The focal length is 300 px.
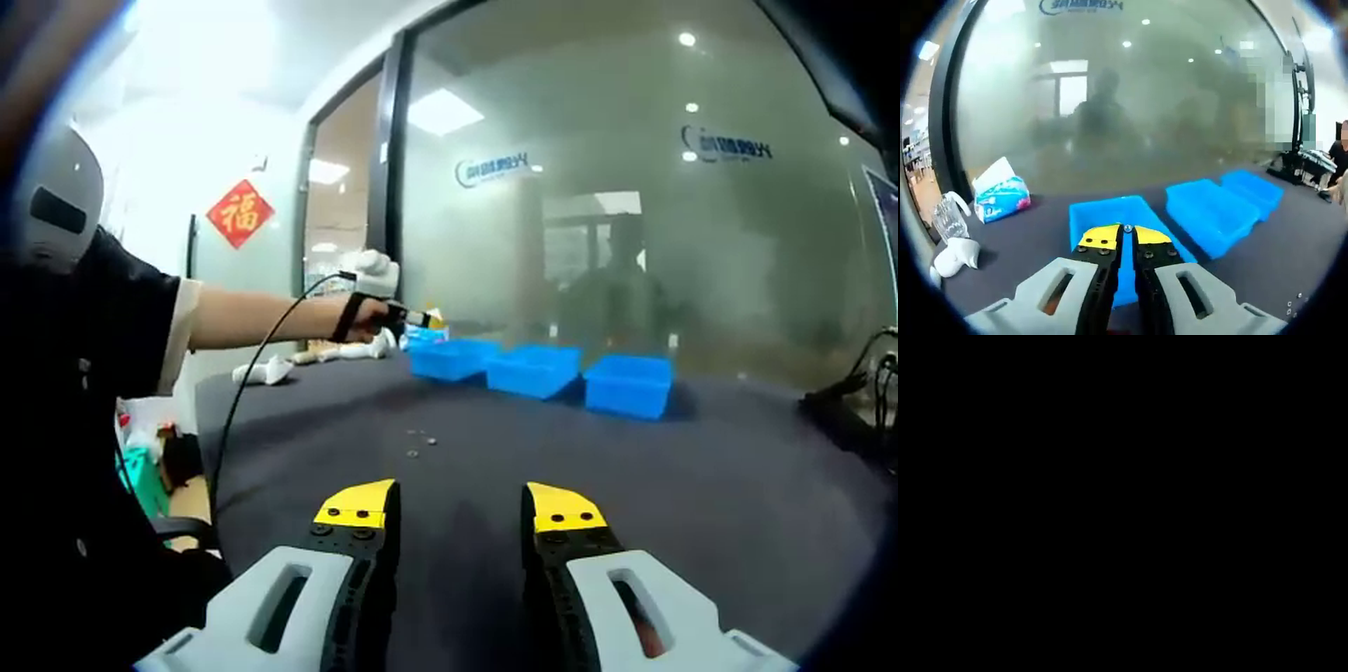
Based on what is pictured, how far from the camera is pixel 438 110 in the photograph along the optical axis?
0.808 meters

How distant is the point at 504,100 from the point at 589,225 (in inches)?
19.28

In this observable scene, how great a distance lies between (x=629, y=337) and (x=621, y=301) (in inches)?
3.10

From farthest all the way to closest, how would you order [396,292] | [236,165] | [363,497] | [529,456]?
[236,165], [396,292], [529,456], [363,497]

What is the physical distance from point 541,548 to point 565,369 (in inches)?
16.33

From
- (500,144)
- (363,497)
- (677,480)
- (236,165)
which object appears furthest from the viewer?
(236,165)

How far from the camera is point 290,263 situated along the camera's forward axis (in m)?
1.578

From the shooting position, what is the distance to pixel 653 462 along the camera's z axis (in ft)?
0.733

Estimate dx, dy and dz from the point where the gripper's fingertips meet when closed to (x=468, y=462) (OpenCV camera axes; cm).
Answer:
(-0.6, 5.3, 13.3)

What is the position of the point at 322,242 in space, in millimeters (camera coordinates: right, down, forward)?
(-835, -615, 1555)

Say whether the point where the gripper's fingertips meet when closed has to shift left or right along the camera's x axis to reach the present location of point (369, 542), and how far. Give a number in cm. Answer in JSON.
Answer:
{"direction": "left", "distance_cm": 3.6}

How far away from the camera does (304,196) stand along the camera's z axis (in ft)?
5.119

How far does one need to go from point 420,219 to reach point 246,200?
129.0 cm

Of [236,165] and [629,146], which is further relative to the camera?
[236,165]

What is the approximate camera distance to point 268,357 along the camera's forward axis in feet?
5.059

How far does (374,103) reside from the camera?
3.702 feet

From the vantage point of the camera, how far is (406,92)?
0.886 metres

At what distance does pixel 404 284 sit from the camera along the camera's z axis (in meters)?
1.022

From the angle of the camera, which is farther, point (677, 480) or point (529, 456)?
point (529, 456)

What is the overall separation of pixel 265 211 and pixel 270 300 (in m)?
1.602

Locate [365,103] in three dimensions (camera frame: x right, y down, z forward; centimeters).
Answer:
(-53.9, -135.5, 117.3)

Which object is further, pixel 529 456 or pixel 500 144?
pixel 500 144

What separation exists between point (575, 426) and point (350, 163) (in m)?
1.642

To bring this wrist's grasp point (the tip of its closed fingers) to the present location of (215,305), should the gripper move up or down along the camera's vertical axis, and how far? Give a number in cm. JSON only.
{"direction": "up", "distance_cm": 10.7}

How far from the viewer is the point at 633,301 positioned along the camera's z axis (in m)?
0.566

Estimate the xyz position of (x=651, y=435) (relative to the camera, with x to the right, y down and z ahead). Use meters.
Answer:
(0.213, 0.102, 0.275)

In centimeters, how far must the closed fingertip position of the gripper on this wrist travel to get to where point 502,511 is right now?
9.0
